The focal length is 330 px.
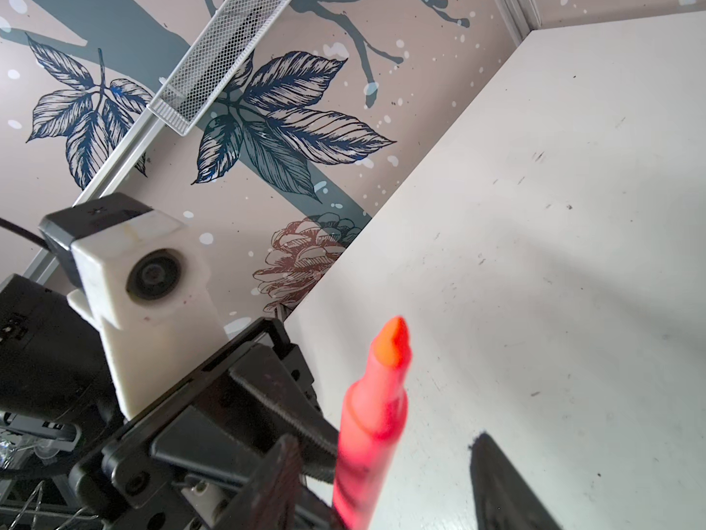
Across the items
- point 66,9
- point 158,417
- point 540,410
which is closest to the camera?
point 158,417

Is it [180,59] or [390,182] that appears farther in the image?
[390,182]

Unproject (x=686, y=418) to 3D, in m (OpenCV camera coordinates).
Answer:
(0.223, 0.096, 0.198)

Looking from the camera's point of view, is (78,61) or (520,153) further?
(78,61)

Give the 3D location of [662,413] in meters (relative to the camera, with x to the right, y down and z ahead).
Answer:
(0.217, 0.097, 0.208)

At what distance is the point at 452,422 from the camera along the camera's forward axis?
319mm

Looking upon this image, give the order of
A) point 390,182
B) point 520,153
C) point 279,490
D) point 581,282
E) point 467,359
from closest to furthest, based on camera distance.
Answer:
point 279,490 → point 581,282 → point 467,359 → point 520,153 → point 390,182

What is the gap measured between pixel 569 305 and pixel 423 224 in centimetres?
26.2

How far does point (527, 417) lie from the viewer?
10.67 inches

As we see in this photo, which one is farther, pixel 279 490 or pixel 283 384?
pixel 283 384

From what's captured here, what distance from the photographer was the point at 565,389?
25.9 cm

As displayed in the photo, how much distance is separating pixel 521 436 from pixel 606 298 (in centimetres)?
13.6

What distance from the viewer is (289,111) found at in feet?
1.935

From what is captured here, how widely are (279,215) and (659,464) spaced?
62.1cm

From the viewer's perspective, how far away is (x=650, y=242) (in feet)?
0.858

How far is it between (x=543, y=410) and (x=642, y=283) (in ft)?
0.428

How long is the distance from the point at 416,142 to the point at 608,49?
34.0cm

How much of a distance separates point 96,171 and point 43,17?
7.45 inches

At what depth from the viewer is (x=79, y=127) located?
0.536 m

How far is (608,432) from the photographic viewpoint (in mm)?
225

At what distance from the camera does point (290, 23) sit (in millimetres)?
533

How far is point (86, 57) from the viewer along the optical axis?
502 millimetres

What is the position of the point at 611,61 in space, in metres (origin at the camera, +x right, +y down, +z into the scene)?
(0.336, -0.248, 0.390)
